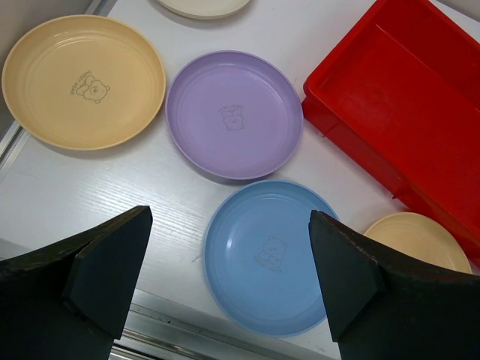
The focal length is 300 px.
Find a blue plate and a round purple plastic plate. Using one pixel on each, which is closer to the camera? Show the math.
Blue plate: at (260, 273), depth ≈ 39.2 cm
Round purple plastic plate: at (234, 108), depth ≈ 44.2 cm
Compare the depths: 39.2 < 44.2
Closer to the camera: blue plate
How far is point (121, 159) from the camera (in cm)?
39.4
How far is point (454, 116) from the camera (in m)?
0.524
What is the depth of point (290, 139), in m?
0.447
